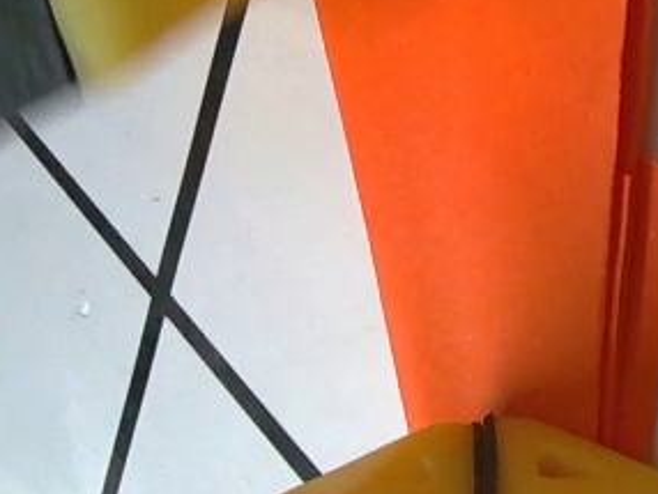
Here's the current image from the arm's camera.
(1) Depth-wise, how much farther is the surface at (353, 290) than the plane @ (507, 63)? (in cm) Leave out the unit.
Solution: 2.6
(2) Depth of the surface at (1, 70) from the viewer? (in cm) Leave out the unit.
Solution: 7.2
(3) depth from camera for the surface at (534, 221)
(in cm) Leave out the unit.
Solution: 8.6
(4) Tell me the distance from the camera to the surface at (44, 286). (in cm) Leave out the unit.
Solution: 17.3
(5) is the surface at (166, 428) more distant from the lens than the surface at (456, 113)
Yes or no?
Solution: Yes.
